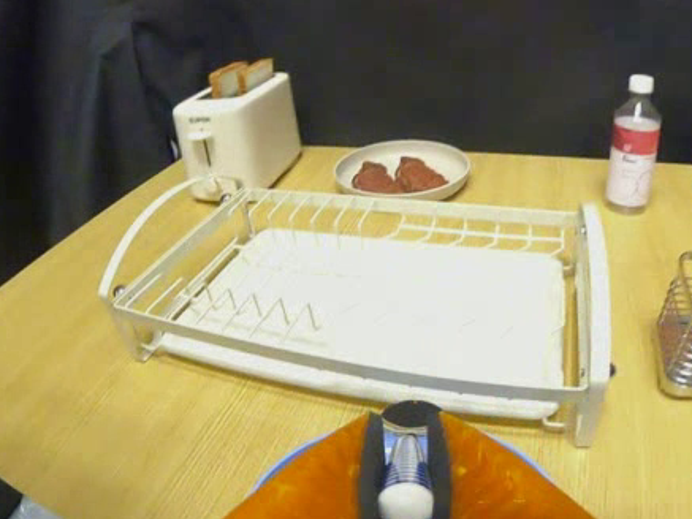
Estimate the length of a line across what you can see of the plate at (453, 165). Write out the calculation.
Real size: about 19.2 cm
Edges: (336, 169), (469, 169)
Apparent size = 469 - 336 = 133 px
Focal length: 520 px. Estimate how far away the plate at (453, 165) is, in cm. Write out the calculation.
Depth = focal length * real size / apparent size = 520 * 19.2 / 133 = 75.1 cm
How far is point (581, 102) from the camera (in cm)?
80.2
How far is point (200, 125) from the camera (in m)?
0.636
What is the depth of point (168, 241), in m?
0.604
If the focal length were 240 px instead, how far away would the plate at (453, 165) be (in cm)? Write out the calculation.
Depth = focal length * real size / apparent size = 240 * 19.2 / 133 = 34.6 cm
